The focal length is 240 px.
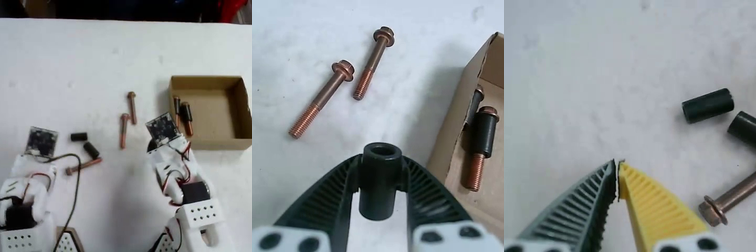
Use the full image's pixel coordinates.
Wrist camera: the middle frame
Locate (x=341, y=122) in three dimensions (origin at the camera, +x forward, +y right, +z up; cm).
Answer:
(20.0, -3.1, 0.3)

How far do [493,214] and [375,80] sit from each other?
15.4cm

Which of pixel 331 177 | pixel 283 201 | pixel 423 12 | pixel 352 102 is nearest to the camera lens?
pixel 331 177

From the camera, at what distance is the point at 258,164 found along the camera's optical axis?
178 mm

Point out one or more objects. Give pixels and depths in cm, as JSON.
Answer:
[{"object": "black sleeve", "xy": [381, 178], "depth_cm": 11.8}]

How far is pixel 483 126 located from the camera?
19.9 centimetres

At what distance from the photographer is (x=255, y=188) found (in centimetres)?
17.2

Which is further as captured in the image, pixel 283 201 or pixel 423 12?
pixel 423 12

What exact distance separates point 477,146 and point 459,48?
0.119m

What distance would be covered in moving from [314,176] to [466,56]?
0.197 meters

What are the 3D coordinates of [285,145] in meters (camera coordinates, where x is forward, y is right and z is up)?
(0.186, -0.071, -0.015)

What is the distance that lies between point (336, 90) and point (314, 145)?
5.0 centimetres

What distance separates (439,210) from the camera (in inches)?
3.43

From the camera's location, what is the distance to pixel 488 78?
233 mm

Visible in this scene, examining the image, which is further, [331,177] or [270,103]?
[270,103]

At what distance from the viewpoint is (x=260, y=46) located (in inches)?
8.30

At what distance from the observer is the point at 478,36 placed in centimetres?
26.7

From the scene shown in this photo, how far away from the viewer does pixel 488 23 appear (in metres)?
0.278
